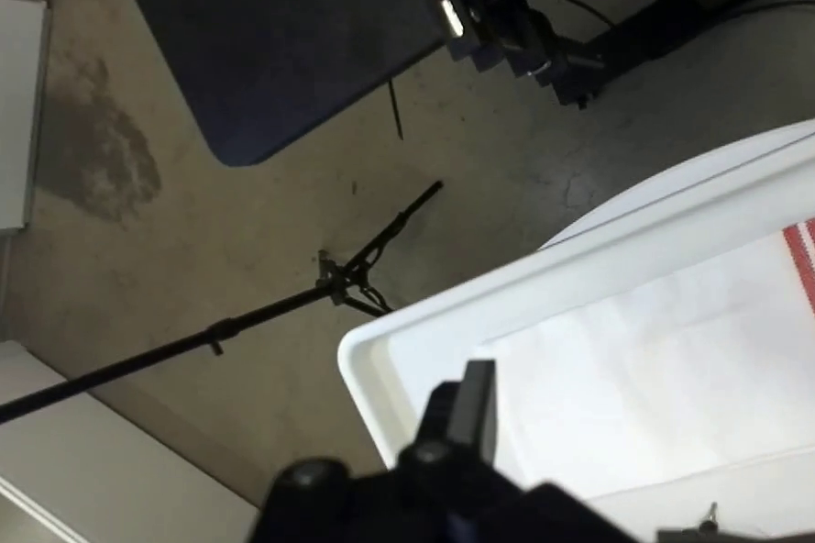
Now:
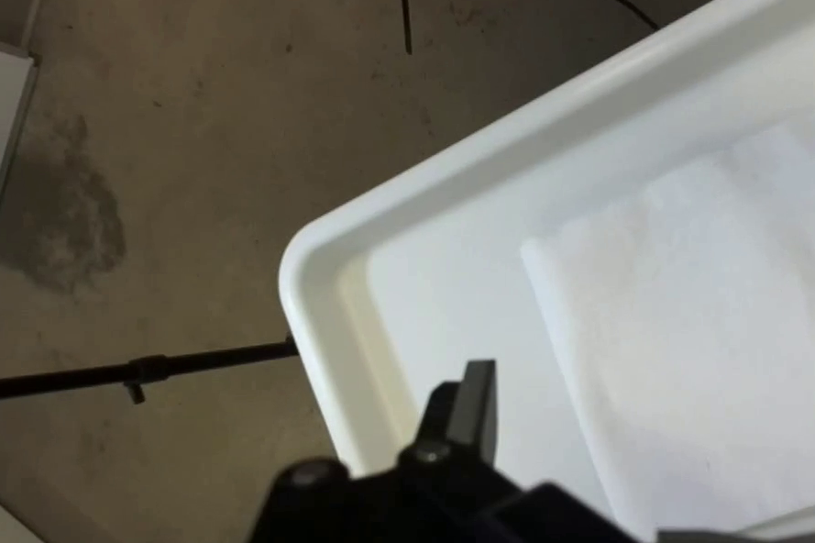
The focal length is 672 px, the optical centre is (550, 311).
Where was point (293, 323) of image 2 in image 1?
[348, 383]
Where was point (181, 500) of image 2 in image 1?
[239, 391]
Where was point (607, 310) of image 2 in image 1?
[525, 381]
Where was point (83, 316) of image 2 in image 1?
[133, 241]
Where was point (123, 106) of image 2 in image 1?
[138, 51]
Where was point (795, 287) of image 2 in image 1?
[621, 379]
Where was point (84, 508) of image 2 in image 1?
[159, 396]
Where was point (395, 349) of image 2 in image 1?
[408, 391]
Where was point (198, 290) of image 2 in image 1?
[230, 220]
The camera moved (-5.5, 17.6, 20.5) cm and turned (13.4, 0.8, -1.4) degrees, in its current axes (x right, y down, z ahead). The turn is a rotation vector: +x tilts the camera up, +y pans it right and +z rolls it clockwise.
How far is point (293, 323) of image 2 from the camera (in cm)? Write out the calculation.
Match in image 1: (348, 383)
Lens distortion: small
With the camera's turn undone = (348, 383) rotated by (-13.4, -0.8, 1.4) degrees = (323, 544)
Shift in y = 544 - 323 = 221 px
Pixels from centre = 544 - 311 = 233 px
Depth = (focal length * move down - pixels from centre * move ahead) / shift = (672 * 17.6 - 233 * 20.5) / 221 = (11827.2 - 4776.5) / 221 = 7050.7 / 221 = 31.9 cm
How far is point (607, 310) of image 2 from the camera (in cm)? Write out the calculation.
Match in image 1: (525, 381)
Lens distortion: small
With the camera's turn undone = (525, 381) rotated by (-13.4, -0.8, 1.4) degrees = (510, 546)
Shift in y = 546 - 310 = 236 px
Pixels from centre = 546 - 311 = 235 px
Depth = (focal length * move down - pixels from centre * move ahead) / shift = (672 * 17.6 - 235 * 20.5) / 236 = (11827.2 - 4817.5) / 236 = 7009.7 / 236 = 29.7 cm
